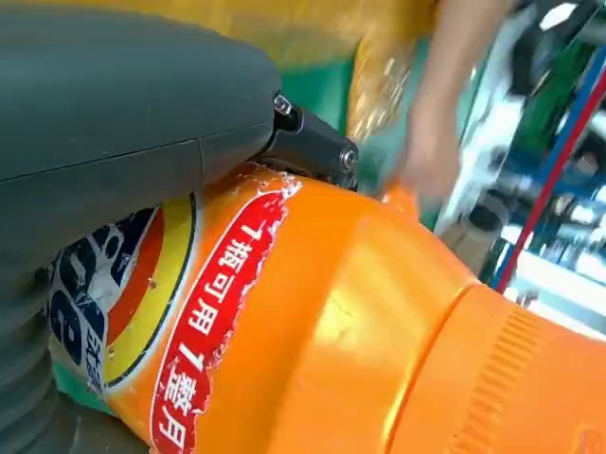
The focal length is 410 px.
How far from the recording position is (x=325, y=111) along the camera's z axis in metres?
0.444

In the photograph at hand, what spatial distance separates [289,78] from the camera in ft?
1.251

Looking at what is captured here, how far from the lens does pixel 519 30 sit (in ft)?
2.755

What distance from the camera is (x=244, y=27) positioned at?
0.321 metres

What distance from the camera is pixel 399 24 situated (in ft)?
1.542
